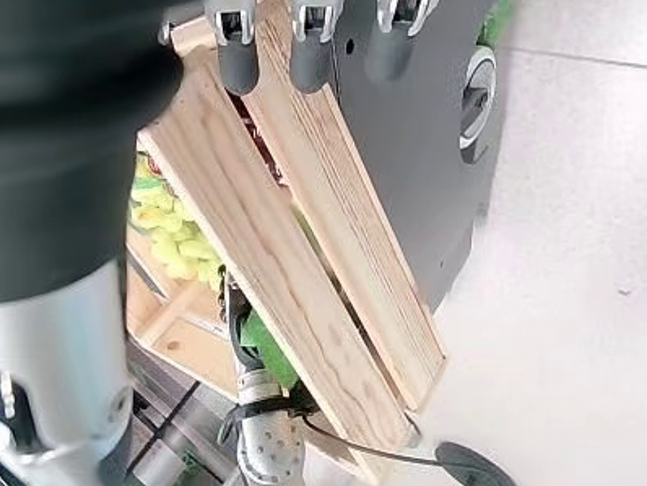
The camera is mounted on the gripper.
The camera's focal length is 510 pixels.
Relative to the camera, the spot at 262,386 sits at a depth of 49.1cm.
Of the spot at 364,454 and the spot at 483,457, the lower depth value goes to the spot at 364,454.
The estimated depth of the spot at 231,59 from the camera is 16.7cm.
